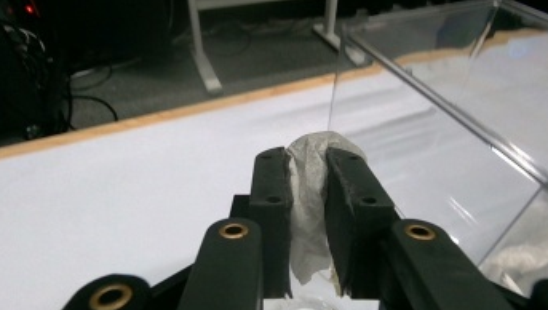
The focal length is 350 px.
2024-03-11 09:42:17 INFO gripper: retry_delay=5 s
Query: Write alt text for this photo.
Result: Black gripper jaws hold a crumpled greyish piece of material above a white surface beside a clear box.
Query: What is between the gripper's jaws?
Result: a crumpled greyish material
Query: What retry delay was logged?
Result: The logged retry delay was 5 s.
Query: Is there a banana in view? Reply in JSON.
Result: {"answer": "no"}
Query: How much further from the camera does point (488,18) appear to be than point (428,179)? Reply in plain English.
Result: By about 0.092 m.
